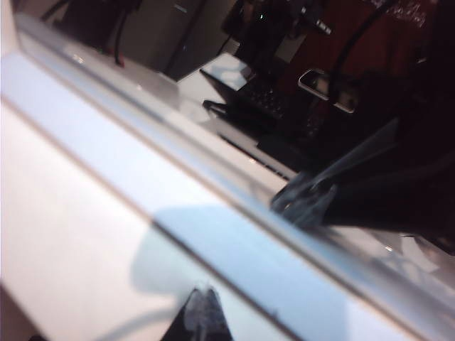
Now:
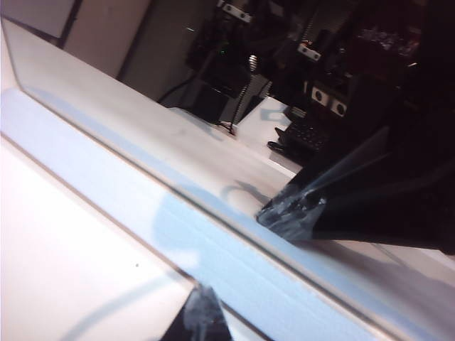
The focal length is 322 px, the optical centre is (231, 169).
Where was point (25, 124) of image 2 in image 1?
out of view
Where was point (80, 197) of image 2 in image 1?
out of view
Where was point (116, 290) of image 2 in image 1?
out of view
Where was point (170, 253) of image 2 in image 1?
out of view
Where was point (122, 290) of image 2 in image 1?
out of view
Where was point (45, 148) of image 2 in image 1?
out of view
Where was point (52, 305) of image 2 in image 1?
out of view
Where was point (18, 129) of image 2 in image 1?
out of view
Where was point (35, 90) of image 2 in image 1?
out of view
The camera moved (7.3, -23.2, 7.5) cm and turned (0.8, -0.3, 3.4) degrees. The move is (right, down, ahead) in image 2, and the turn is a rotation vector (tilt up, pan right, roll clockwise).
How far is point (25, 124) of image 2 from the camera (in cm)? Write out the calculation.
In image 1: out of view, so can't triangulate
Estimated depth ≈ 12.6 cm
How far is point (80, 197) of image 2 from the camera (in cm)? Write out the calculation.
In image 1: out of view, so can't triangulate
Estimated depth ≈ 11.6 cm
